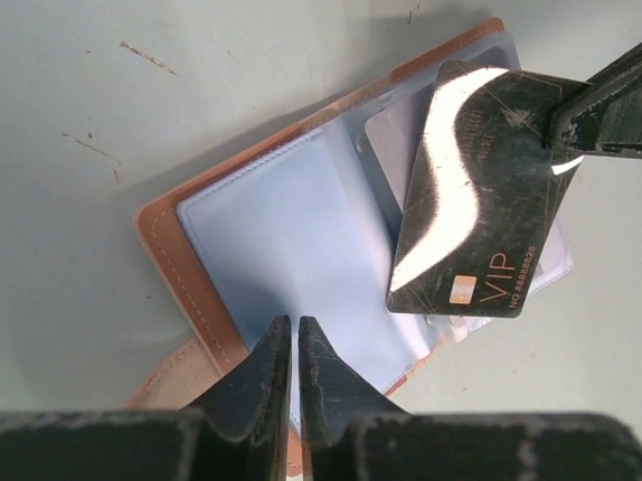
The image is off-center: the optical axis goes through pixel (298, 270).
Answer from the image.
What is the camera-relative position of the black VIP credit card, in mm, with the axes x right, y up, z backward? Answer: (61, 28, -155)
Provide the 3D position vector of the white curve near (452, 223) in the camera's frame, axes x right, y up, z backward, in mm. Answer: (51, 16, -160)
